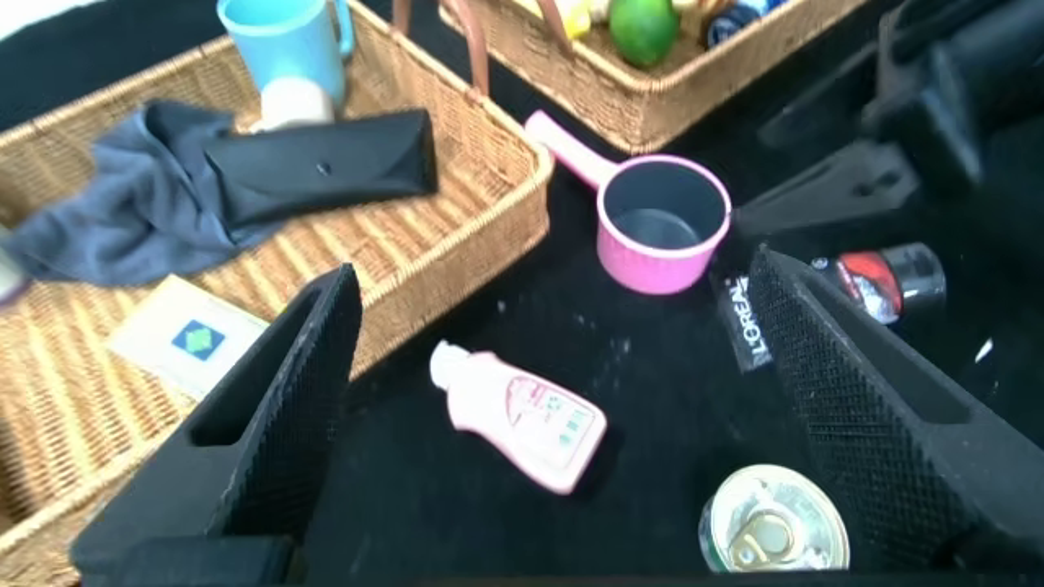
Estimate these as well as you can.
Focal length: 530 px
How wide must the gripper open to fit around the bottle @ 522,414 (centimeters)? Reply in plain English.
A gripper closing on the bottle @ 522,414 needs an opening of about 4.6 cm.

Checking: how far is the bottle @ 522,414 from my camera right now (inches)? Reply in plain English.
The distance between the lens and the bottle @ 522,414 is 12.0 in.

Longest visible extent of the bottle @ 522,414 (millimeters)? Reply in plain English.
A ruler laid along the bottle @ 522,414 would read about 114 mm.

